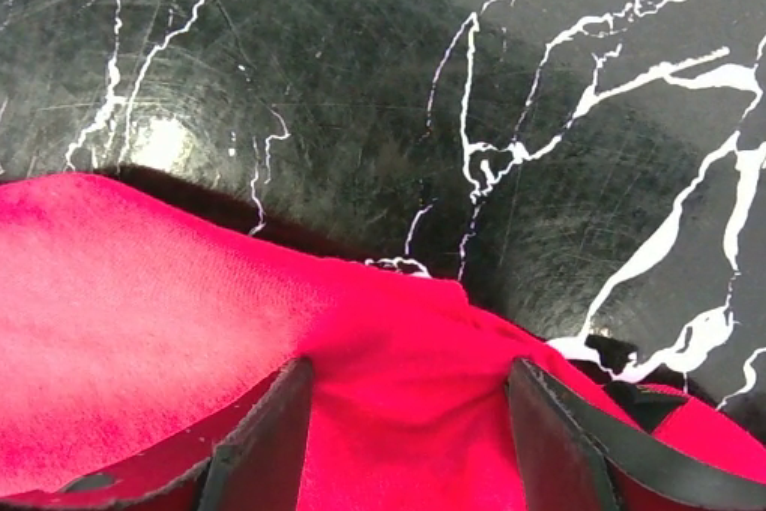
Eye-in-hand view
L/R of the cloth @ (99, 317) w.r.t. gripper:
left
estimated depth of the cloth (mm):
140
